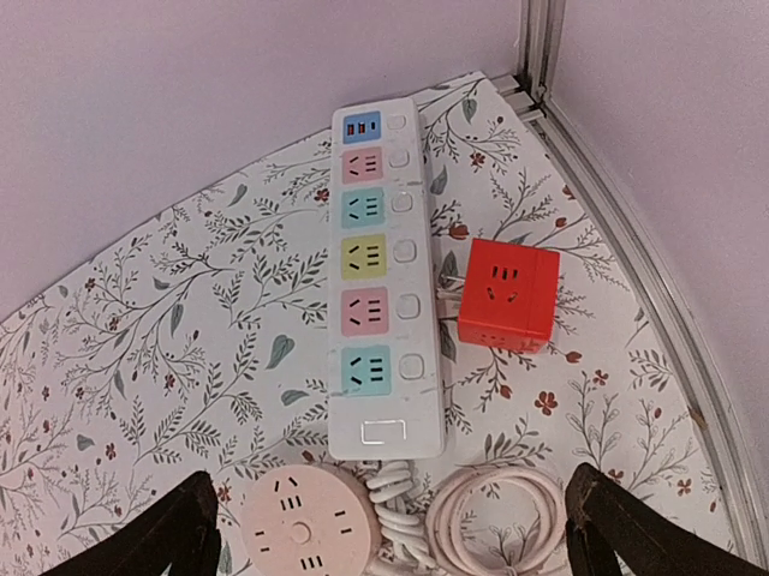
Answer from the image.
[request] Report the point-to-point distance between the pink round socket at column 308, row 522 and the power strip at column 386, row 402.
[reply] Straight-line distance, the pink round socket at column 308, row 522 to the power strip at column 386, row 402: 101 mm.
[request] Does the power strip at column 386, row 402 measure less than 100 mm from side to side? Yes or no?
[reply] Yes
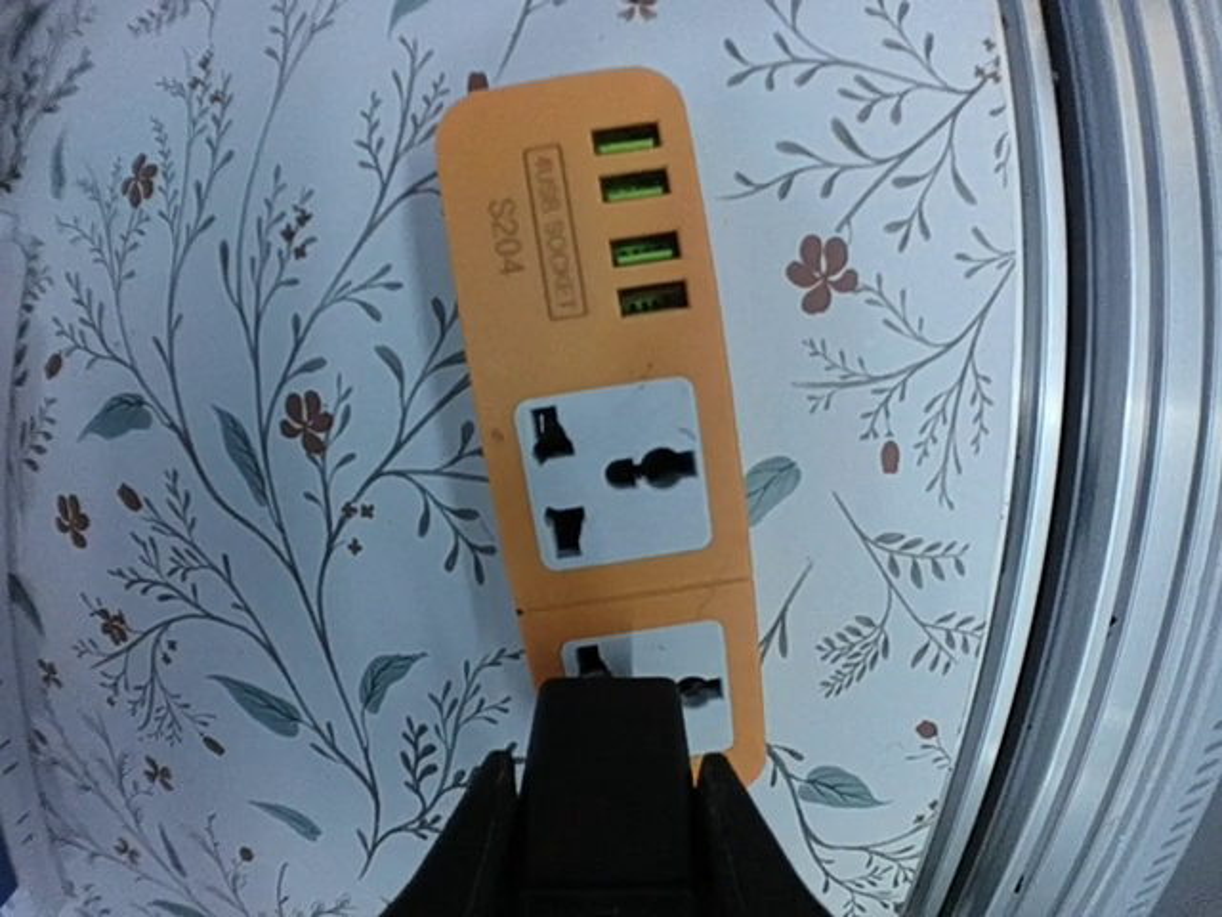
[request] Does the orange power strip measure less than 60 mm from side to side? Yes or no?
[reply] Yes
